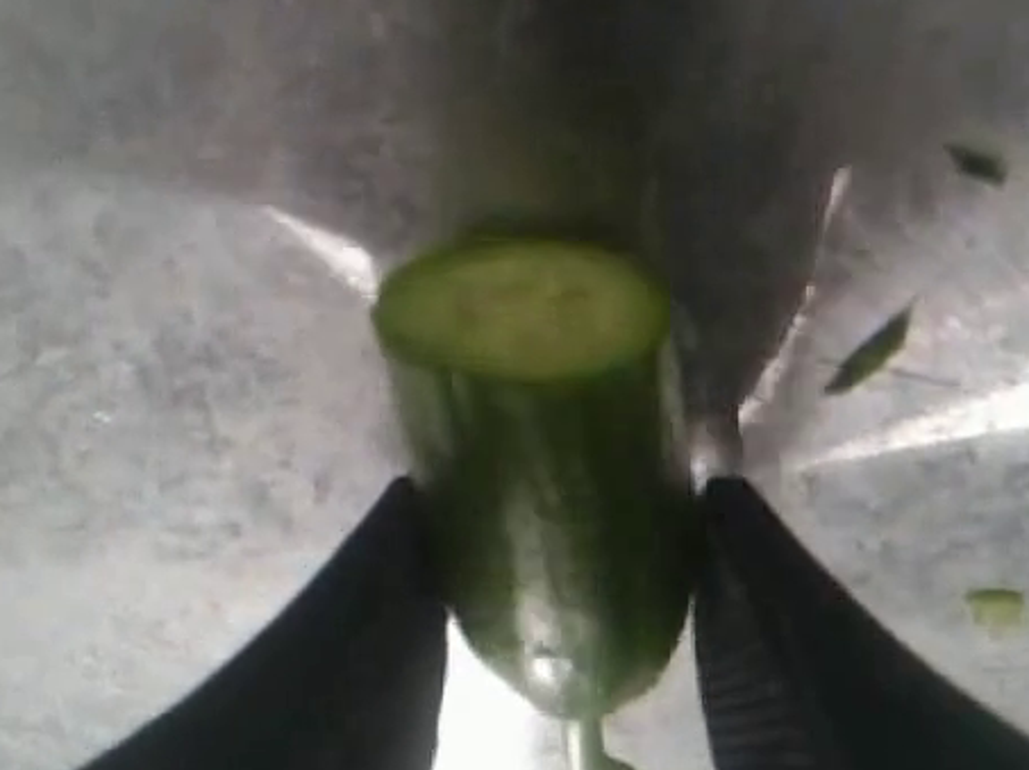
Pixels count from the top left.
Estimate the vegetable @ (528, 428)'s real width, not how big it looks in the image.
around 23 millimetres

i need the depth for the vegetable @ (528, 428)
around 94 millimetres

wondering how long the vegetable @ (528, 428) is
around 47 millimetres

